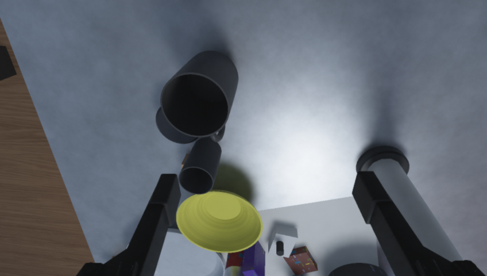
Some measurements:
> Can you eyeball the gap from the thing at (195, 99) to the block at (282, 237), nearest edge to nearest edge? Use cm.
29.3
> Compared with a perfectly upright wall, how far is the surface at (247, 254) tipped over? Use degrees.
0
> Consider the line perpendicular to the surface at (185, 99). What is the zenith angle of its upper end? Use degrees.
89
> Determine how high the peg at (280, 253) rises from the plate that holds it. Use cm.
2.7
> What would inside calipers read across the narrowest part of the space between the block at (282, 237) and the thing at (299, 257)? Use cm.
0.5
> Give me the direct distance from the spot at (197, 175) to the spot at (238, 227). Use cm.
18.6
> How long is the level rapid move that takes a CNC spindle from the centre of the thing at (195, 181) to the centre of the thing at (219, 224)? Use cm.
15.0
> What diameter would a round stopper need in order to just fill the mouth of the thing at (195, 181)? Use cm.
5.7
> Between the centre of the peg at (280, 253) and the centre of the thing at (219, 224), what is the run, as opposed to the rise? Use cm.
15.6
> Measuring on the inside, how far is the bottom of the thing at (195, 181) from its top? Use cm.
9.1
